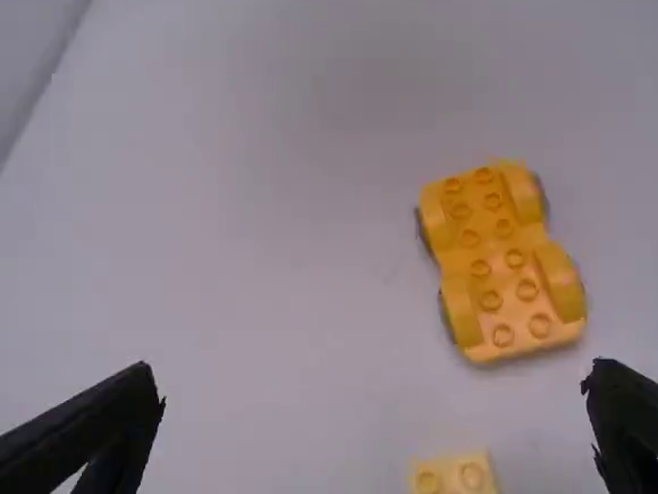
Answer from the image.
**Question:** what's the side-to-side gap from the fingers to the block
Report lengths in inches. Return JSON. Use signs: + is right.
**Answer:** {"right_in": 1.2}

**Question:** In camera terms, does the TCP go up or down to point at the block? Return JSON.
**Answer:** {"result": "down"}

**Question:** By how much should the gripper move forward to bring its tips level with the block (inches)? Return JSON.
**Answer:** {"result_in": 1.5}

